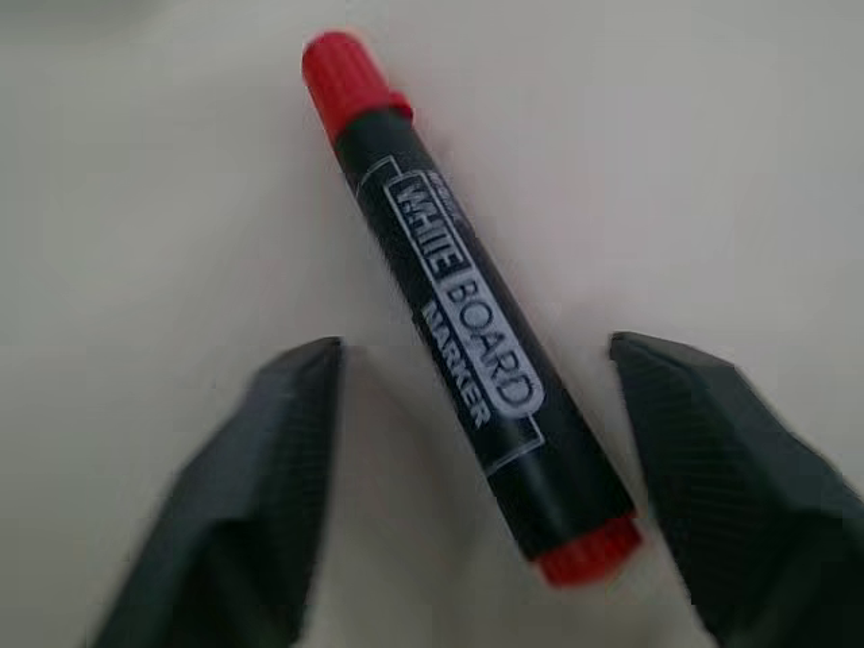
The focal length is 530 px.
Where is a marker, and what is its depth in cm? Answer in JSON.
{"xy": [564, 502], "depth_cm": 7.9}
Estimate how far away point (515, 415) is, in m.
0.083
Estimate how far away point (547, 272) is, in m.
0.108
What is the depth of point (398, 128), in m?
0.106
